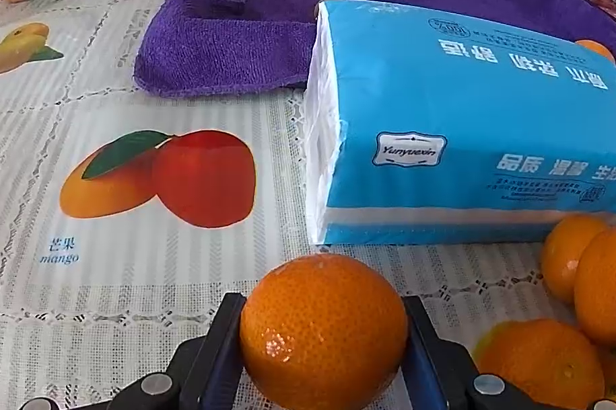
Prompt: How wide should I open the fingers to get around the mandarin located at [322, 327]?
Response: ~39 mm

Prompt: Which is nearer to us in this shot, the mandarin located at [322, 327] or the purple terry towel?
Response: the mandarin

